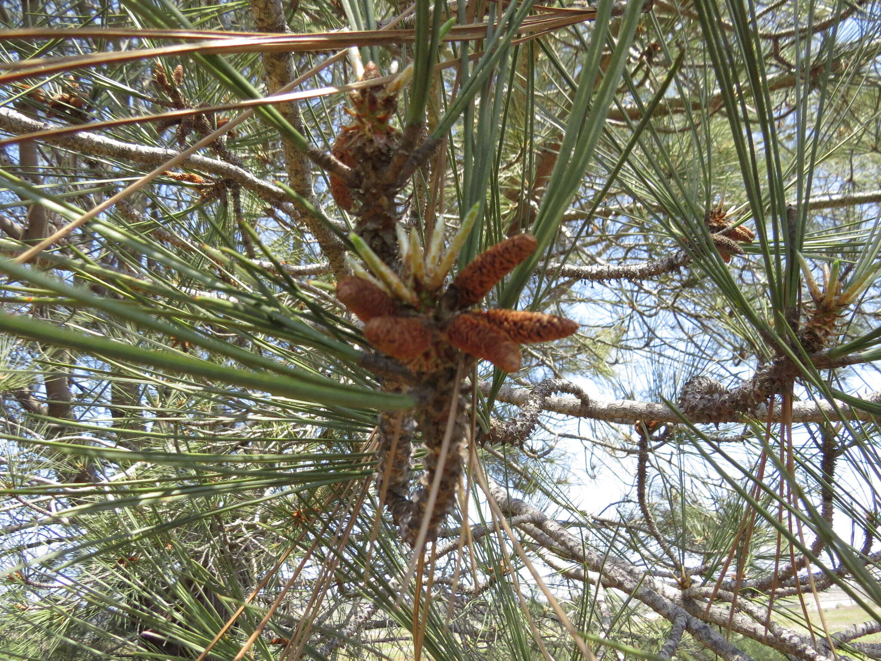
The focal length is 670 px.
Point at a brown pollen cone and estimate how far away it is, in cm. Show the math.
Location: (529, 325)
Endpoints: (476, 313), (575, 331)
Apparent size = √((575 − 476)² + (331 − 313)²) = 101 px
Real size ≈ 2.6 cm
Depth = focal length × real size ÷ apparent size = 670 × 2.6 ÷ 101 = 17.2 cm
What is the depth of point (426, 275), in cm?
19.8
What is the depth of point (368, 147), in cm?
21.6
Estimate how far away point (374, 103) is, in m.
0.22
